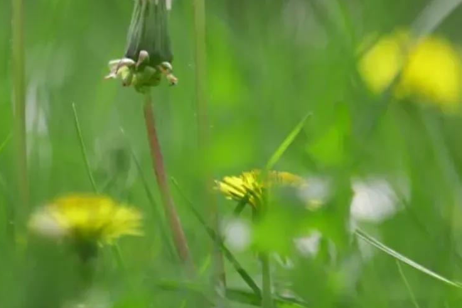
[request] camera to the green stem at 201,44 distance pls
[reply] about 0.382 meters
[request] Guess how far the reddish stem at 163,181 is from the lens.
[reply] about 0.373 meters
